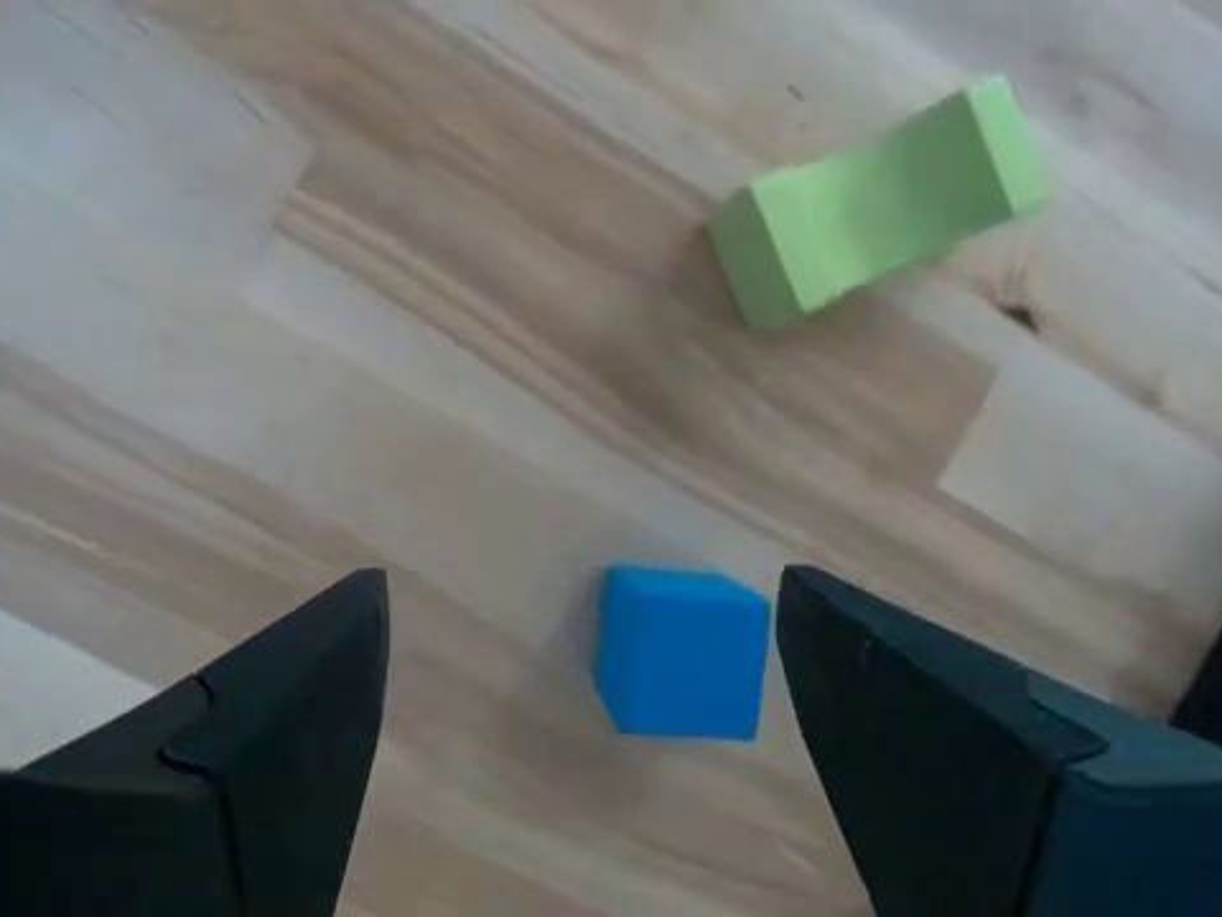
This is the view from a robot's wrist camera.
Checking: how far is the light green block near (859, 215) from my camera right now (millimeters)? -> About 181 mm
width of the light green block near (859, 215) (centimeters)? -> About 2.8 cm
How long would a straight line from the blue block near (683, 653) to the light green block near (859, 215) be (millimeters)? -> About 103 mm
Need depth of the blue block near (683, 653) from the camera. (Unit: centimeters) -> About 17.1 cm
